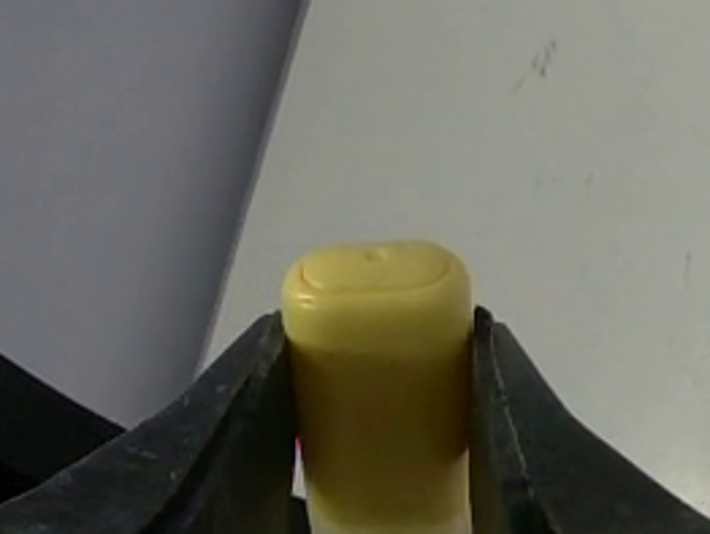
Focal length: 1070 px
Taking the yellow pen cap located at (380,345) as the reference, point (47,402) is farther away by 0.058 meters.
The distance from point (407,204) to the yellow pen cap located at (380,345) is 0.594 meters.
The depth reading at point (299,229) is 0.787 meters.
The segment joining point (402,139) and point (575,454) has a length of 0.661 meters.
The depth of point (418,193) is 0.719 meters.
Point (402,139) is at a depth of 0.748 meters.
